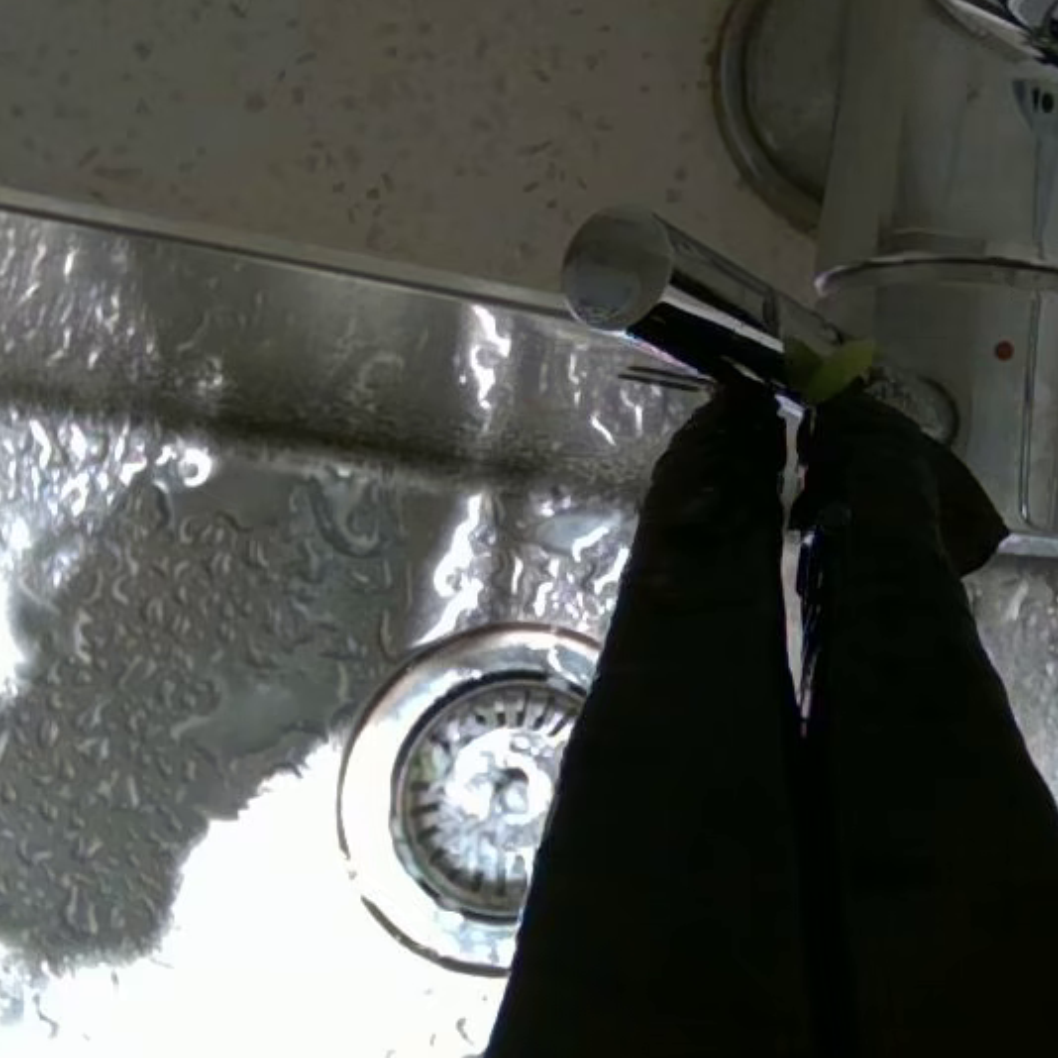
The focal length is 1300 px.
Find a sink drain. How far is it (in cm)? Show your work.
Pixel: (452, 763)
Edge pixels: (403, 941), (494, 629)
Size in the image = √((494 - 403)² + (941 - 629)²) = 325 px
Actual size ≈ 10.5 cm
Depth = focal length × actual size / size in the image = 1300 × 10.5 / 325 = 42.0 cm
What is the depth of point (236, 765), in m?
0.404
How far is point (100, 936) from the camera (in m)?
0.395
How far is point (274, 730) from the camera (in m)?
0.407
